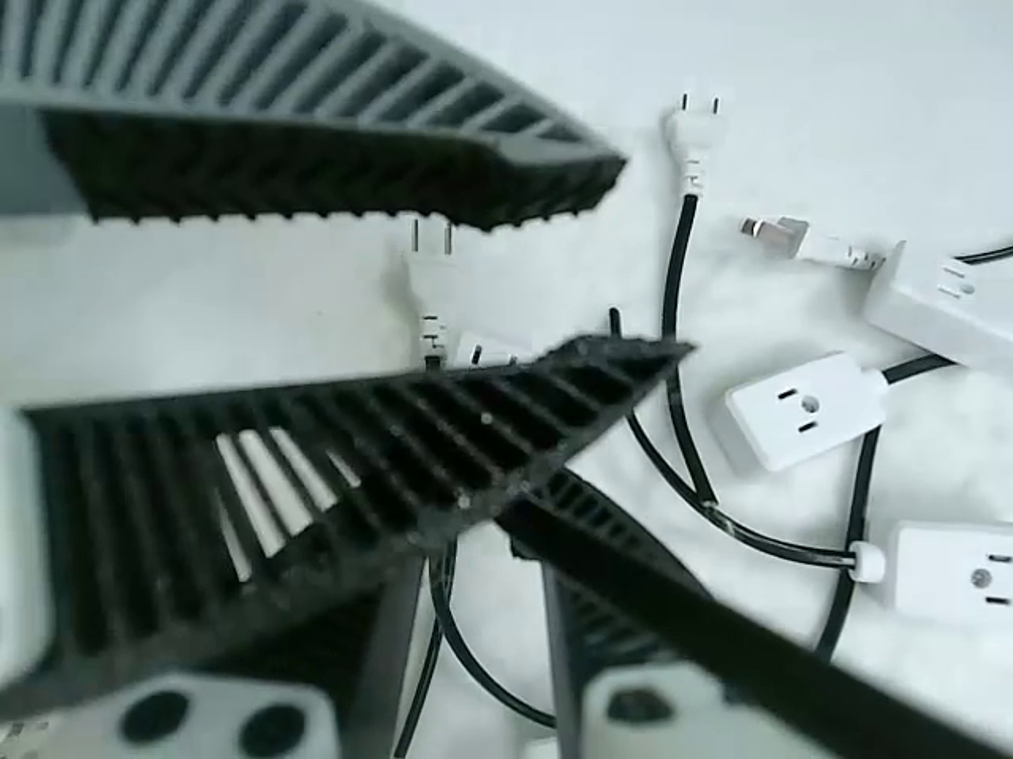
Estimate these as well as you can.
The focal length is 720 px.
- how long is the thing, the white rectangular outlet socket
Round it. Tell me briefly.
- 6 centimetres.
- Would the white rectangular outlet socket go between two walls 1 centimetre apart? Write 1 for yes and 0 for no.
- 0
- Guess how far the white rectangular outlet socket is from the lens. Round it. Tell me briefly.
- The white rectangular outlet socket sits about 23 centimetres away.
